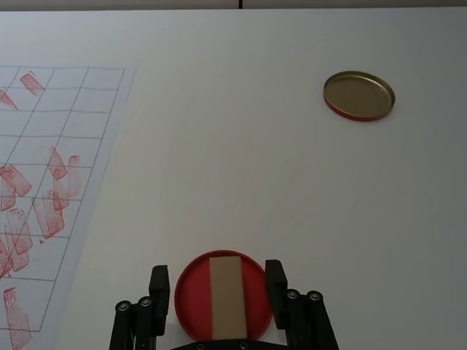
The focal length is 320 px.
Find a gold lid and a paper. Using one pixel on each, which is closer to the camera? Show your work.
Gold lid: pixel (360, 96), depth: about 29.7 cm
Paper: pixel (41, 209), depth: about 25.1 cm
Compare the depths: 25.1 < 29.7
Closer to the camera: paper
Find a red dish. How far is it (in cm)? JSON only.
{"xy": [194, 302], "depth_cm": 20.3}
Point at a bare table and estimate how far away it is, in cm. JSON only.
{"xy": [258, 161], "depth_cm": 26.9}
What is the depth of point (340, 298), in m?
0.209
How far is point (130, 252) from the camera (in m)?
0.230
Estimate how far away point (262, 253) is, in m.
0.227
